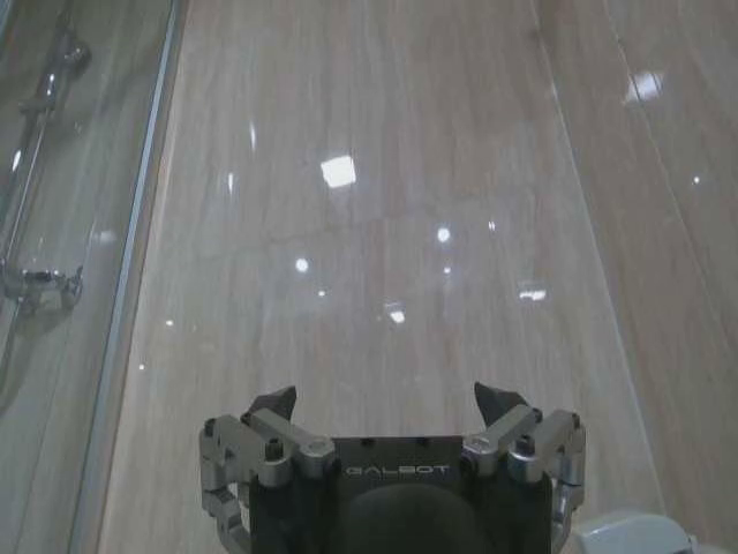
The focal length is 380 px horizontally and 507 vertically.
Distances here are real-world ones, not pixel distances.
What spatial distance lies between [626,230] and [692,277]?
160 millimetres

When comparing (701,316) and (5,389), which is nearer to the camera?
(701,316)

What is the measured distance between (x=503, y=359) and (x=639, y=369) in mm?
206

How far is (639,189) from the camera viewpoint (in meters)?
0.53

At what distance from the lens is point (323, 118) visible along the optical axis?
959 mm

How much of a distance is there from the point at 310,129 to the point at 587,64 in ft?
2.03

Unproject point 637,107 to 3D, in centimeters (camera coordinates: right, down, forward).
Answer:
(36.3, -17.9, 50.5)

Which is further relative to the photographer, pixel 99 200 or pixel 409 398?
pixel 99 200

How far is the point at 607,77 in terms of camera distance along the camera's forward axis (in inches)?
22.85

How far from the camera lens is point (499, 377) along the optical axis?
2.161ft

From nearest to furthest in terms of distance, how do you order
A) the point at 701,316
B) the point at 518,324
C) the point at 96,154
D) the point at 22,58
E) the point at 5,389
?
the point at 701,316
the point at 518,324
the point at 5,389
the point at 96,154
the point at 22,58

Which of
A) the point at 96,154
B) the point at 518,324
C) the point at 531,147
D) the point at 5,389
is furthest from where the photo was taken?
the point at 96,154

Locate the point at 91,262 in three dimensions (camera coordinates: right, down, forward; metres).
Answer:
(-0.742, -0.040, 0.977)

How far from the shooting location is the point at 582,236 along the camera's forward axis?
705mm

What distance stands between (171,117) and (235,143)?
10.09 inches

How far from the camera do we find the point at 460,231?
0.78m

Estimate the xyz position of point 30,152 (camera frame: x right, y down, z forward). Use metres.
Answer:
(-1.048, -0.298, 1.134)

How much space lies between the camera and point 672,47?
1.371 ft

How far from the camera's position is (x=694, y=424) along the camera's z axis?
458mm

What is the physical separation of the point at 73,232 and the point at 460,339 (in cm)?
106.9

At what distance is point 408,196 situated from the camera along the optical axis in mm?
834

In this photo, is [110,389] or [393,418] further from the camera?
[110,389]
